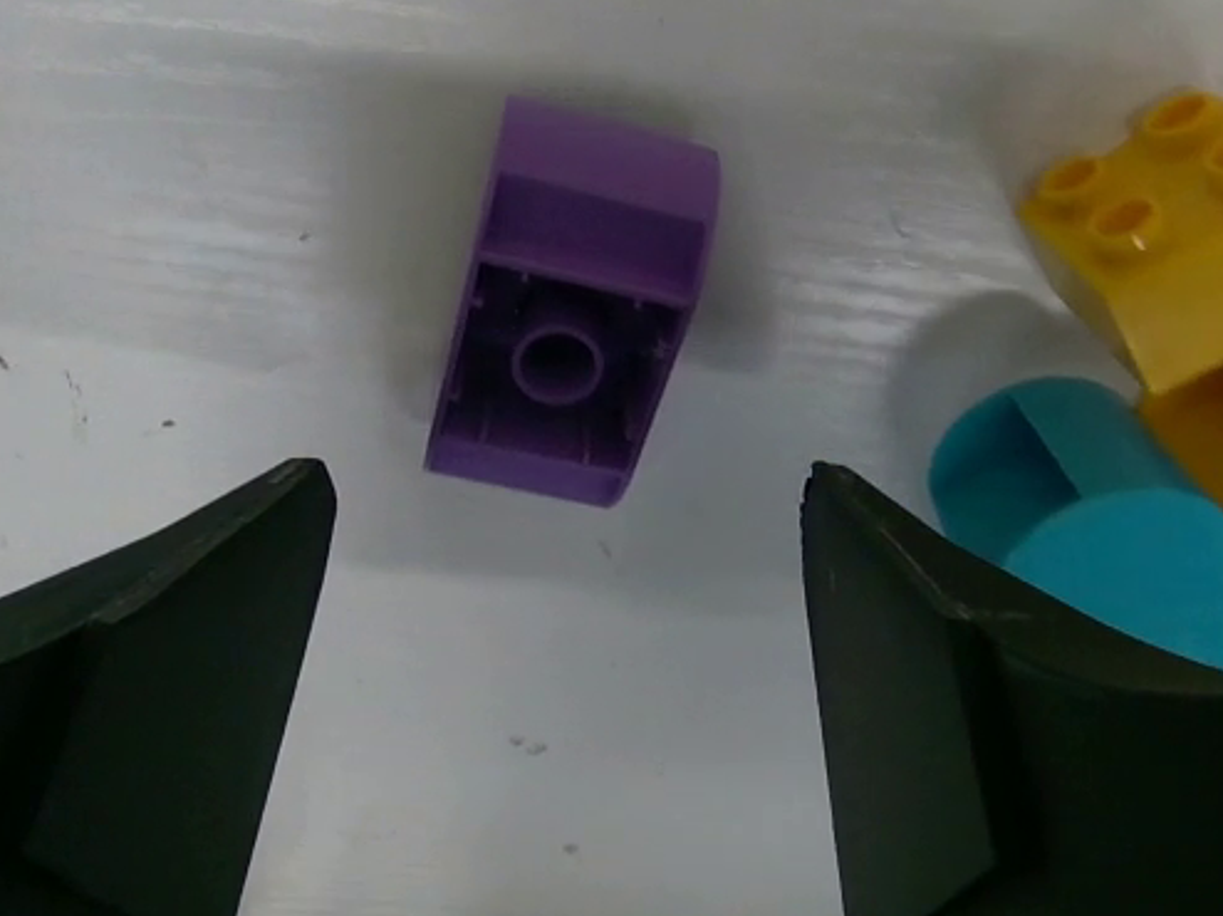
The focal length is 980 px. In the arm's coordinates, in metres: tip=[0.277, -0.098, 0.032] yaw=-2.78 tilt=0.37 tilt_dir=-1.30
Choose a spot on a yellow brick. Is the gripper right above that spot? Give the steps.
Yellow brick: pixel (1214, 231)
Spot straight below the gripper: (544, 481)
Error right in the picture ≈ 0.084 m
Error up in the picture ≈ 0.045 m
Picture right, in the arm's axes = (cos(yaw), sin(yaw)) = (cos(-2.78), sin(-2.78)) = (-0.935, -0.354)
Picture up, in the arm's axes = (-sin(yaw), cos(yaw)) = (0.354, -0.935)
Move = error right × picture right + error up × picture up = 0.084 × (-0.935, -0.354) + 0.045 × (0.354, -0.935) = (-0.063, -0.072) m
Goal = tip + move = (0.277, -0.098) + (-0.063, -0.072) = (0.214, -0.170) m
Distance to move = √((-0.063)² + (-0.072)²) = 0.096 m
Lined up (within 0.02 m)? 0.096 ≥ 0.02, so no
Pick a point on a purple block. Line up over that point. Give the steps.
Purple block: pixel (580, 293)
Spot straight below the gripper: (544, 481)
Error right in the picture ≈ 0.005 m
Error up in the picture ≈ 0.030 m
Picture right, in the arm's axes = (cos(yaw), sin(yaw)) = (cos(-2.78), sin(-2.78)) = (-0.935, -0.354)
Picture up, in the arm's axes = (-sin(yaw), cos(yaw)) = (0.354, -0.935)
Move = error right × picture right + error up × picture up = 0.005 × (-0.935, -0.354) + 0.030 × (0.354, -0.935) = (0.006, -0.030) m
Goal = tip + move = (0.277, -0.098) + (0.006, -0.030) = (0.283, -0.128) m
Distance to move = √(0.006² + (-0.030)²) = 0.031 m
Lined up before the move (within 0.02 m)? 0.031 ≥ 0.02, so no
